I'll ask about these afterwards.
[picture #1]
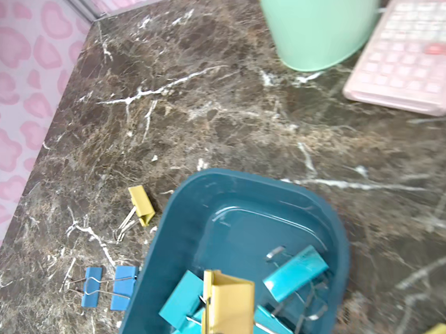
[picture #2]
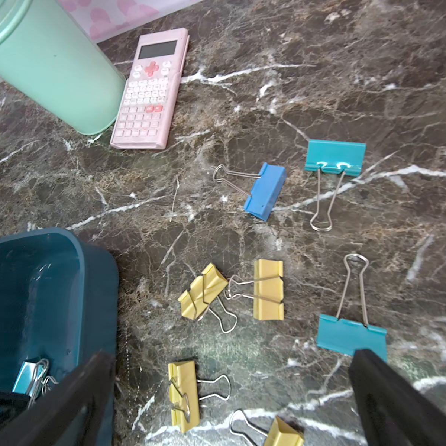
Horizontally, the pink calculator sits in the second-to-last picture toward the right.
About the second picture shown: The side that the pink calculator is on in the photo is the left.
